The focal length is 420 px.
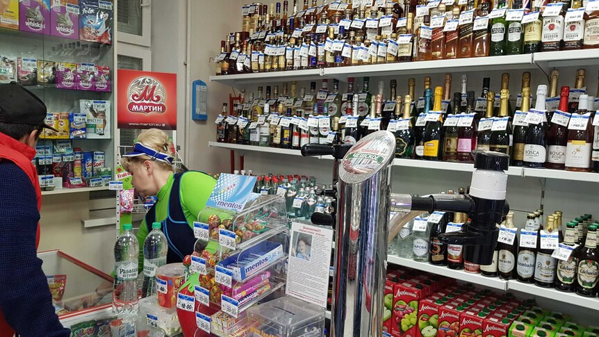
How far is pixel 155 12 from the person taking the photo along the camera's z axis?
3.88m

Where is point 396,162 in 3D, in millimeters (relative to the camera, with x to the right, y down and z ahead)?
(549, -31, 2406)

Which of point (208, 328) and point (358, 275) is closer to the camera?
point (358, 275)

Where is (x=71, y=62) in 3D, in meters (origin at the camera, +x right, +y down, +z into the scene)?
(-1.63, -0.75, 3.03)

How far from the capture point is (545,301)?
2.29m

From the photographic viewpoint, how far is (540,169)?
1874 millimetres

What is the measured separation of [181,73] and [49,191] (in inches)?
58.5

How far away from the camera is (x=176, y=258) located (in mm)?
2082

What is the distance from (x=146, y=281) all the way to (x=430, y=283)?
1497mm

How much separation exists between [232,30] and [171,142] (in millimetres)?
2037

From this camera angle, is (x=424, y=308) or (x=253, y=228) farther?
(x=424, y=308)

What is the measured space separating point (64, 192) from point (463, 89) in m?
2.70

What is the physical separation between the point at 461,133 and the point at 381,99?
49cm

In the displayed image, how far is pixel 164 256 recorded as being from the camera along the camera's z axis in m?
1.74

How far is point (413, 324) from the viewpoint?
2.21 m

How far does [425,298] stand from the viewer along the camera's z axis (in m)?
2.22

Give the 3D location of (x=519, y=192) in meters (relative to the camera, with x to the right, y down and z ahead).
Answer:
(1.22, 0.13, 2.36)

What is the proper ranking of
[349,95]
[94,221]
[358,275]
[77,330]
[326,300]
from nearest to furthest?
[358,275], [326,300], [77,330], [349,95], [94,221]

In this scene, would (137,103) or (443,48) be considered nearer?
(443,48)

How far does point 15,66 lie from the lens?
2754 millimetres

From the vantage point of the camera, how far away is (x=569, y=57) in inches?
70.2

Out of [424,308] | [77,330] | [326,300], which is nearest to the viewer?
[326,300]

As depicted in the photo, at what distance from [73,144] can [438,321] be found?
2672 millimetres
